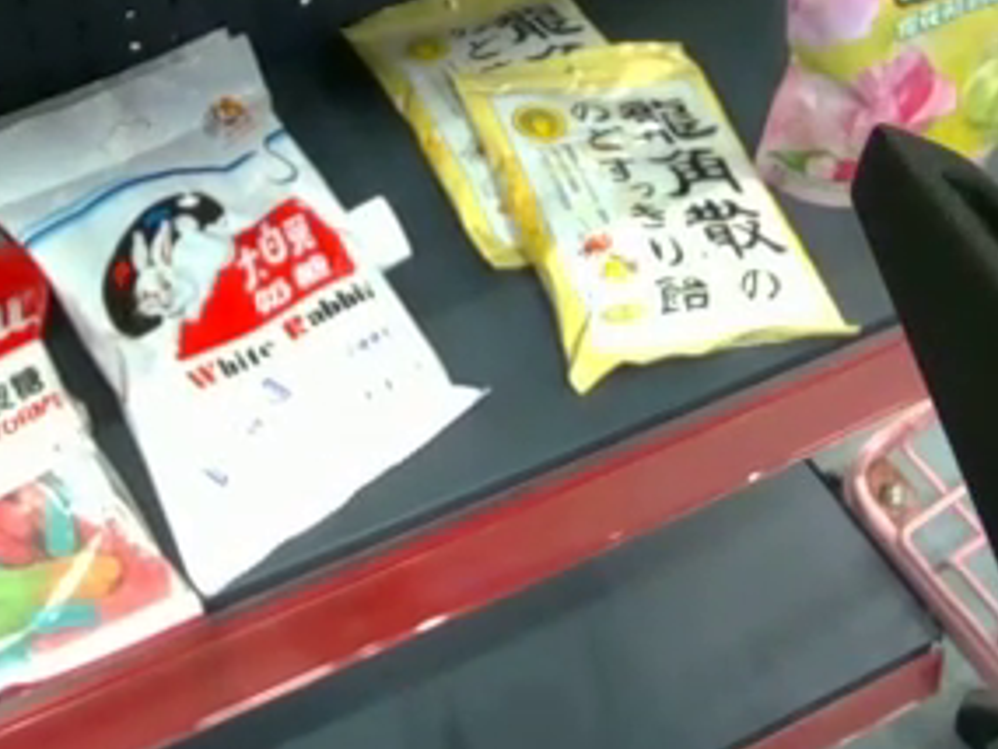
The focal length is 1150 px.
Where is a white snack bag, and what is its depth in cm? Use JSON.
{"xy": [264, 355], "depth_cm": 46.7}
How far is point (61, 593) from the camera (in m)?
0.421
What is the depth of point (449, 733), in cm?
78.1
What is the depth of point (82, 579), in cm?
42.4
